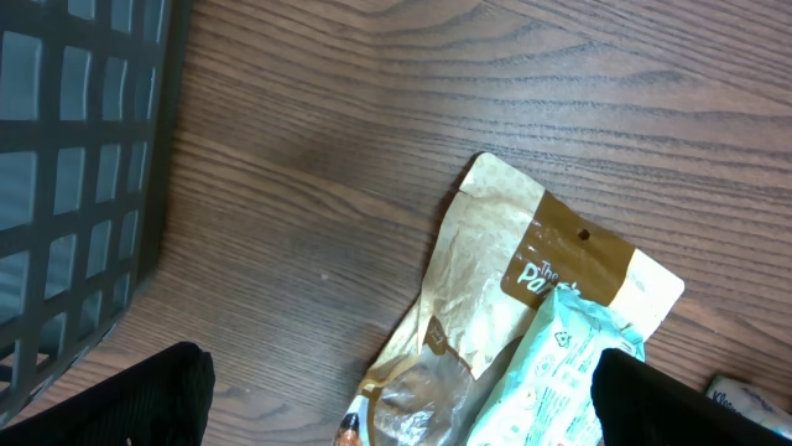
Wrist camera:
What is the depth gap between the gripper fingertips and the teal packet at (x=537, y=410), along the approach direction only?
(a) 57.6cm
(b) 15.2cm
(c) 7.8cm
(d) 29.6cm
c
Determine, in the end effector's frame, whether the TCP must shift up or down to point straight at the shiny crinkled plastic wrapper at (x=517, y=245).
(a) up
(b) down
b
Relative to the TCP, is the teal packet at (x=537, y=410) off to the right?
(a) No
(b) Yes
b
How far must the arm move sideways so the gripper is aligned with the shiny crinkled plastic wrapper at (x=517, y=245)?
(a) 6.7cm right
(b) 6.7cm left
a
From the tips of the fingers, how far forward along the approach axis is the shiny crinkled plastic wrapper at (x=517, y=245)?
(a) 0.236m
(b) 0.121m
b
